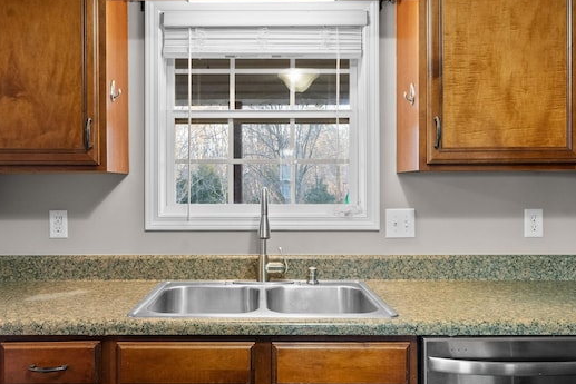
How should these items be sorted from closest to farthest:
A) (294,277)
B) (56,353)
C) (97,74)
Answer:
(56,353), (97,74), (294,277)

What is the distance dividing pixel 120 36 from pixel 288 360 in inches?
54.3

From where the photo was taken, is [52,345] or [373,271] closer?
[52,345]

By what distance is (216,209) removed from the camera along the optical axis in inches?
86.7

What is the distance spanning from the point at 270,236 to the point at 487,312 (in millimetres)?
855

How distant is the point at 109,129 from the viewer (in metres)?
1.83

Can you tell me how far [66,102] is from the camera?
1732mm

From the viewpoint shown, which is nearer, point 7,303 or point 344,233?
point 7,303

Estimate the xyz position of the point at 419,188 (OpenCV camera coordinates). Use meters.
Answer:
(0.55, -0.01, 2.15)

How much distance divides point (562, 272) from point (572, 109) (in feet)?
2.31

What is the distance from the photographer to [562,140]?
1827 mm

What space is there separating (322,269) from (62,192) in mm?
1125

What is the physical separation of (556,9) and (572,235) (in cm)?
92

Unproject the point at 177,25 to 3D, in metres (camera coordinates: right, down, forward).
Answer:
(-0.46, -0.70, 2.11)

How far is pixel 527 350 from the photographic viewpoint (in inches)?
58.6

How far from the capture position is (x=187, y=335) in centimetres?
146

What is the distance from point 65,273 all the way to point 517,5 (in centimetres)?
199

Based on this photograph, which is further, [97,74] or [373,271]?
[373,271]

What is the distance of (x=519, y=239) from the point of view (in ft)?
7.10

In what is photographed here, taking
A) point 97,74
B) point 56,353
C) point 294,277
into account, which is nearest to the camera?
point 56,353

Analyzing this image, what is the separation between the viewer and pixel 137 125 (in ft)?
6.91

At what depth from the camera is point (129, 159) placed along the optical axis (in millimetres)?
2112

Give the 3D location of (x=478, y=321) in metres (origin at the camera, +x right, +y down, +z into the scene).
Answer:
(0.55, 0.37, 1.49)
